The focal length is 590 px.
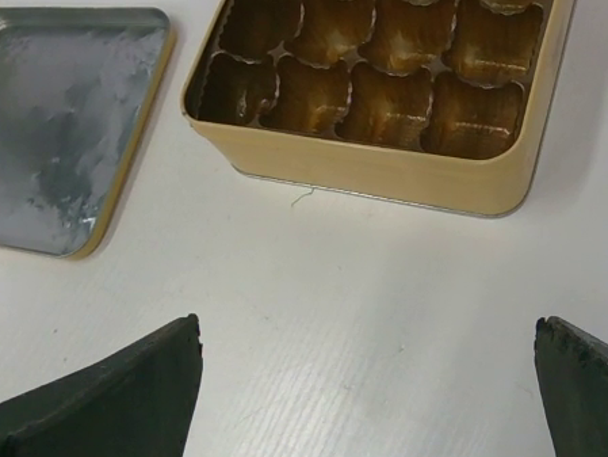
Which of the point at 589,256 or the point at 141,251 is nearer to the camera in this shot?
the point at 589,256

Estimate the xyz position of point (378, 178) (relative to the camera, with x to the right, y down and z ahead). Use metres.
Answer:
(0.038, -0.025, 0.296)

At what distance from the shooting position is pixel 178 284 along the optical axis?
0.348 m

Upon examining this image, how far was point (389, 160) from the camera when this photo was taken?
272 mm

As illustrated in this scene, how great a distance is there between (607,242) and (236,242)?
200mm

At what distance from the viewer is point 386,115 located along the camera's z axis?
31.9 cm

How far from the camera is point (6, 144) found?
441mm

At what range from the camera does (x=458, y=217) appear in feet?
0.986

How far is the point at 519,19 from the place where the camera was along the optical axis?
0.923 feet

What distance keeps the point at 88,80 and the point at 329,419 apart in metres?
0.297

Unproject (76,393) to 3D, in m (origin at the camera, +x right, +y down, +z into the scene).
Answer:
(-0.036, 0.026, 0.096)

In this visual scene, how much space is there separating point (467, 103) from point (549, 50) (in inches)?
1.80

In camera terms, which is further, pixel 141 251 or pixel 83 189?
pixel 83 189

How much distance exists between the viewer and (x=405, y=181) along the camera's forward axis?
11.28 inches

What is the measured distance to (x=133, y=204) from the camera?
1.255 ft

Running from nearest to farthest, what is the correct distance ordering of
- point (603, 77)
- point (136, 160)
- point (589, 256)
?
1. point (589, 256)
2. point (603, 77)
3. point (136, 160)

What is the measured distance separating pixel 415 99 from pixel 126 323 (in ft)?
0.679

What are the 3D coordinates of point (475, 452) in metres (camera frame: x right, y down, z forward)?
(0.079, 0.102, 0.255)

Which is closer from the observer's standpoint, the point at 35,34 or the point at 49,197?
the point at 49,197

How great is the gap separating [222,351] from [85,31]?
10.83 inches

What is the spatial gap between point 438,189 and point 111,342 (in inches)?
8.16

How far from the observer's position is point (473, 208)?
0.288 m

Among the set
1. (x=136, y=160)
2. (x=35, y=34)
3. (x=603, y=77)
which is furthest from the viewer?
(x=35, y=34)
